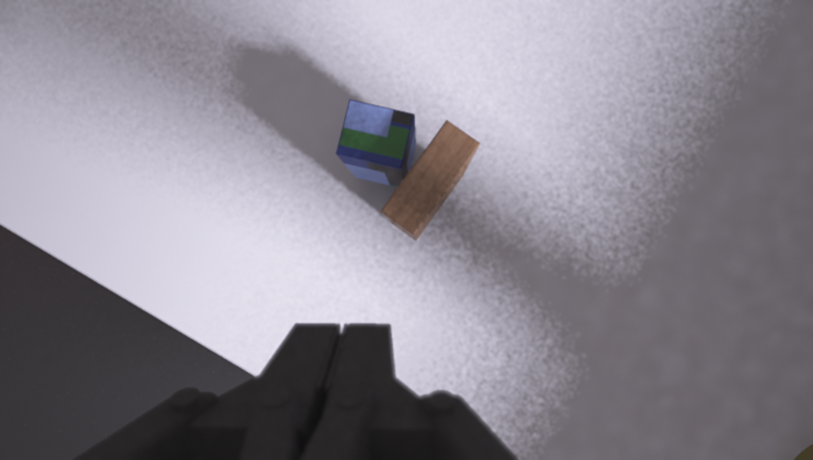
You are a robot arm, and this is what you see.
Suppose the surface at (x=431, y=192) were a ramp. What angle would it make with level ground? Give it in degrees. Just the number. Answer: 0
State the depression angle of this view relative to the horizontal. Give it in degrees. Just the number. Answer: 86
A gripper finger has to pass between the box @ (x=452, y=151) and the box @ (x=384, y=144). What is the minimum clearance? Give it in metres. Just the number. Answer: 0.007
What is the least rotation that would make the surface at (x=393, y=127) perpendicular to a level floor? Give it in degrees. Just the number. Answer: 90
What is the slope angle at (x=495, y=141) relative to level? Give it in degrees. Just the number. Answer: 0
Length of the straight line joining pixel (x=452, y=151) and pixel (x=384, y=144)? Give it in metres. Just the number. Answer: 0.042
